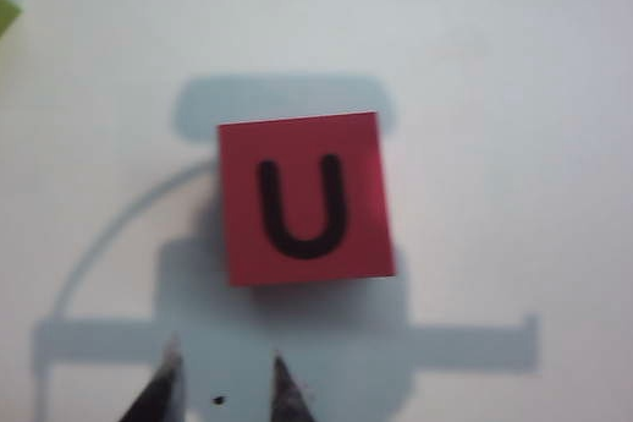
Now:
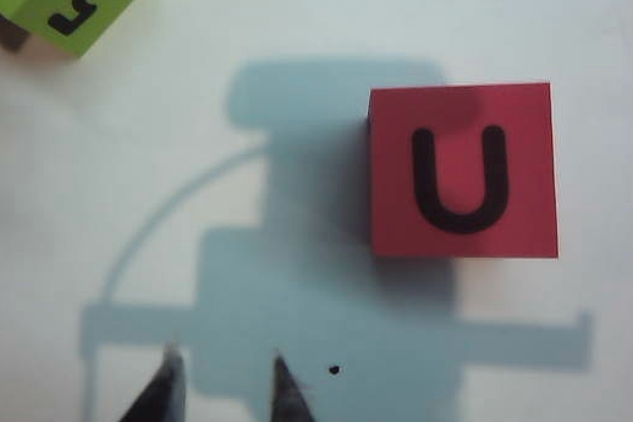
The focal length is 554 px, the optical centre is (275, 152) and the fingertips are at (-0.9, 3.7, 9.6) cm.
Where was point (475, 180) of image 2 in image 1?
[316, 207]
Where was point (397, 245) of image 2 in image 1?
[250, 274]
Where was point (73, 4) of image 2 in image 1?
out of view
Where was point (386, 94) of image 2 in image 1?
[231, 130]
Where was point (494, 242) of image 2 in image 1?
[337, 265]
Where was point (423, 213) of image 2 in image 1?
[273, 242]
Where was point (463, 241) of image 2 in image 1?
[310, 266]
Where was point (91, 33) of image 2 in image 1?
out of view
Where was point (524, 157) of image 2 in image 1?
[358, 183]
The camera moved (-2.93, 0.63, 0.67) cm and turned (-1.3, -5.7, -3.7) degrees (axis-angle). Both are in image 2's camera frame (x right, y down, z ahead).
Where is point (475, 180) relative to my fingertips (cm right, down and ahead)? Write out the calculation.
In image 1: (316, 207)
Lens distortion: small
Corrected for the turn = (316, 207) rotated by (1.3, 5.7, 3.7) degrees = (369, 199)
Disparity in x = 369 − 475 = -106 px
Pixels from centre = 369 − 275 = 94 px
Depth = (focal length × move right − pixels from centre × move ahead) ÷ disparity = (554 × (-2.93) − 94 × 0.67) ÷ (-106) = (-1623.22 − 62.98) ÷ (-106) = -1686.2 ÷ (-106) = 15.9 cm
Right of the camera = (x − centre x) × depth ÷ focal length = (475 − 275) × 15.9 ÷ 554 = 5.7 cm
Down from the camera = (y − centre y) × depth ÷ focal length = (180 − 152) × 15.9 ÷ 554 = 0.8 cm
Offset = (right, down, depth) − fingertips = (5.7, 0.8, 15.9) − (-0.9, 3.7, 9.6) = (6.6, -2.9, 6.3) cm
Between the fingers? no
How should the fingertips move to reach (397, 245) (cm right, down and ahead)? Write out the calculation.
In image 1: (250, 274)
Lens distortion: small
Corrected for the turn = (250, 274) rotated by (1.3, 5.7, 3.7) degrees = (298, 261)
Disparity in x = 298 − 397 = -99 px
Pixels from centre = 298 − 275 = 23 px
Depth = (focal length × move right − pixels from centre × move ahead) ÷ disparity = (554 × (-2.93) − 23 × 0.67) ÷ (-99) = (-1623.22 − 15.41) ÷ (-99) = -1638.63 ÷ (-99) = 16.6 cm
Right of the camera = (x − centre x) × depth ÷ focal length = (397 − 275) × 16.6 ÷ 554 = 3.7 cm
Down from the camera = (y − centre y) × depth ÷ focal length = (245 − 152) × 16.6 ÷ 554 = 2.8 cm
Offset = (right, down, depth) − fingertips = (3.7, 2.8, 16.6) − (-0.9, 3.7, 9.6) = (4.6, -0.9, 7.0) cm
Between the fingers? no
